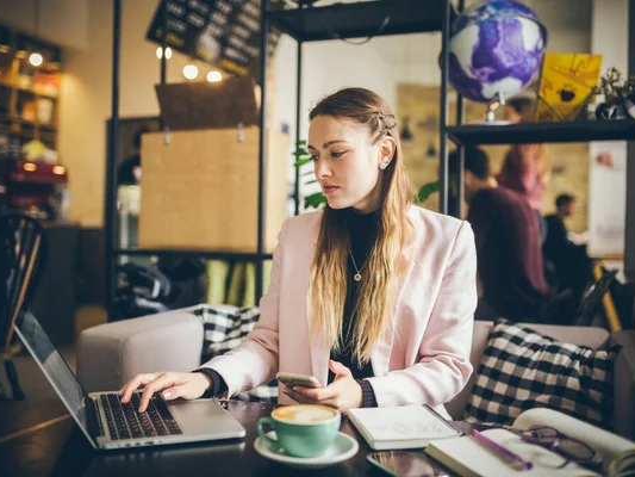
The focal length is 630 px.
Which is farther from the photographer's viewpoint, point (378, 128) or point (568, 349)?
point (568, 349)

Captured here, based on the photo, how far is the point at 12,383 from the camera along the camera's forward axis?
2.30 metres

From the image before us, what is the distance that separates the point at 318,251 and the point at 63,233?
3.50m

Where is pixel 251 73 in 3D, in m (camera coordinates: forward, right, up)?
(5.17, -0.54, 1.36)

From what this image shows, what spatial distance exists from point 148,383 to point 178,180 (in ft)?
4.57

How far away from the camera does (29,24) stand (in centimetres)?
632

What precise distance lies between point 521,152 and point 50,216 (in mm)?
4207

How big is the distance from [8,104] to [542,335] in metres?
6.54

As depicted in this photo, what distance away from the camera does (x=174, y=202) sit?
93.3 inches

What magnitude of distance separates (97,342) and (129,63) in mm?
5271

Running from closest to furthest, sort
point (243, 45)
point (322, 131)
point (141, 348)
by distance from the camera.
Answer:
point (322, 131) → point (141, 348) → point (243, 45)

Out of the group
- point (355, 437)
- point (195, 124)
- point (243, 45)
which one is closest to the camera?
point (355, 437)

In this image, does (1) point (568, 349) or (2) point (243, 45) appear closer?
(1) point (568, 349)

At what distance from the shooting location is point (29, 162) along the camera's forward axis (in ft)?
17.0

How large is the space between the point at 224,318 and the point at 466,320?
89 cm

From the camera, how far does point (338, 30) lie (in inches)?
95.6

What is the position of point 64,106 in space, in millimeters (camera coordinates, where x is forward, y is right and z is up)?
(7021, -2858, 1490)

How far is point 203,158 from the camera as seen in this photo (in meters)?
2.32

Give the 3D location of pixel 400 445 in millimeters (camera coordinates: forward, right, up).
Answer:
(846, 112, -279)

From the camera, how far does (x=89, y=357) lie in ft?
5.58

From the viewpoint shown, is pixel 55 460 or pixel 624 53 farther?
pixel 624 53

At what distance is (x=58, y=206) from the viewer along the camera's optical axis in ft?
19.6

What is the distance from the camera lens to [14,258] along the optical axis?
7.82 ft
